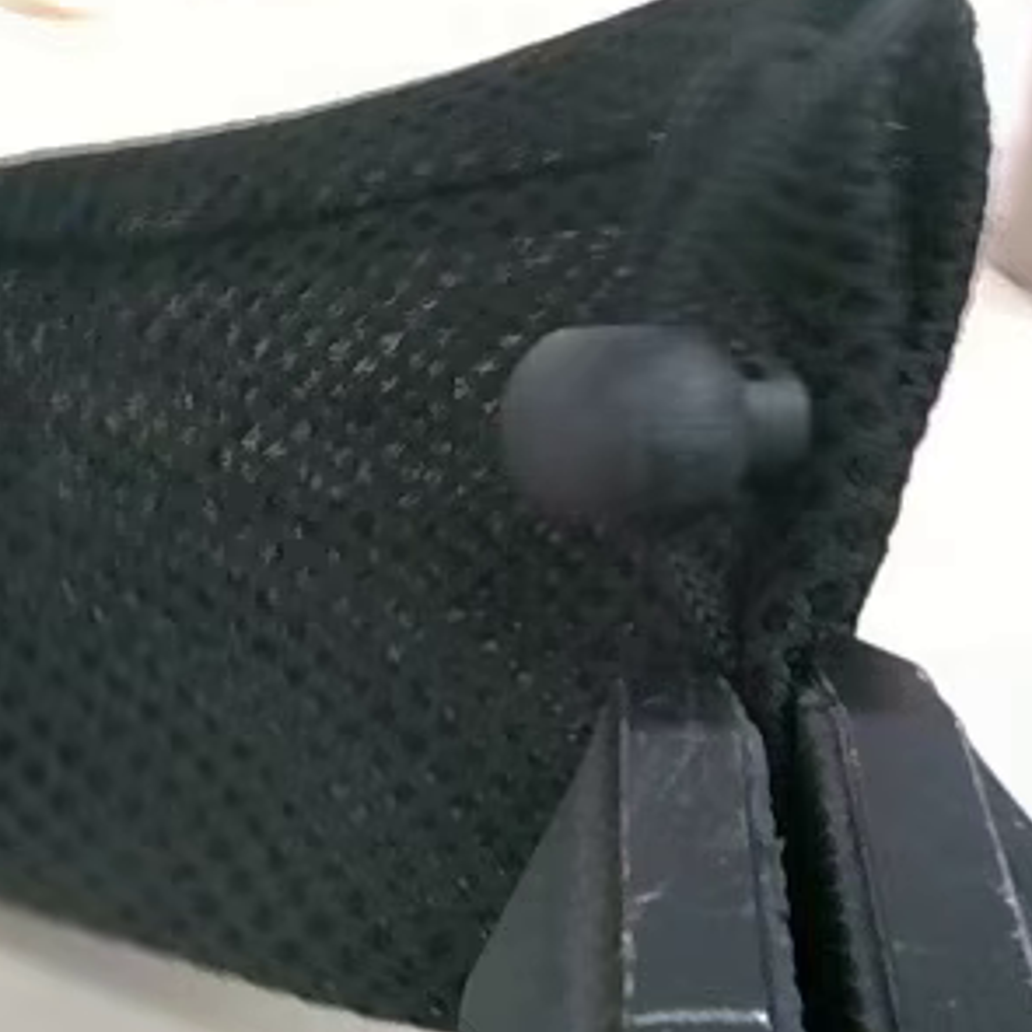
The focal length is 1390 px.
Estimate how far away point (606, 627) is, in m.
0.090
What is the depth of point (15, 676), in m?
0.117
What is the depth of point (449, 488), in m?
0.098
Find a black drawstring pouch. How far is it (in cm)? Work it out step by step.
Pixel: (47, 529)
Edge pixels: (230, 132), (403, 1015)
Size in the image = sqrt((403 - 230)**2 + (1015 - 132)**2) = 900 px
Real size ~ 7.0 cm
Depth = focal length * real size / size in the image = 1390 * 7.0 / 900 = 10.8 cm
